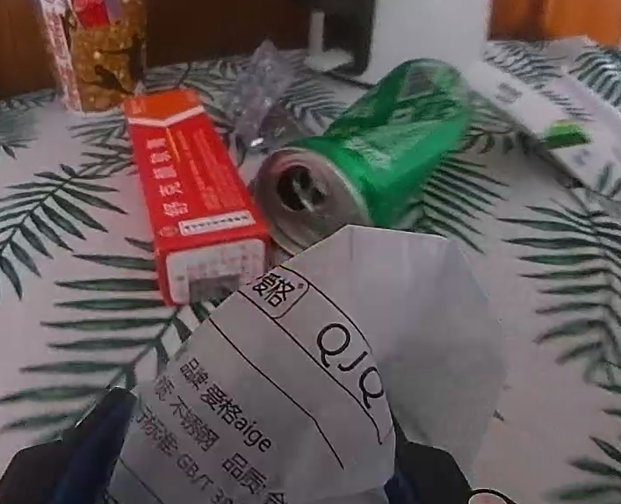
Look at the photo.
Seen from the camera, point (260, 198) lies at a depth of 0.228 metres.
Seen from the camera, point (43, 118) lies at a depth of 0.329 metres.
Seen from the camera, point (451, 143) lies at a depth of 0.224 metres.
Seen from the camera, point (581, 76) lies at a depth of 0.438 metres.
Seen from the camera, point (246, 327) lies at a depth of 0.091 metres.
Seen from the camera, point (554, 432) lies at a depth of 0.171 metres.
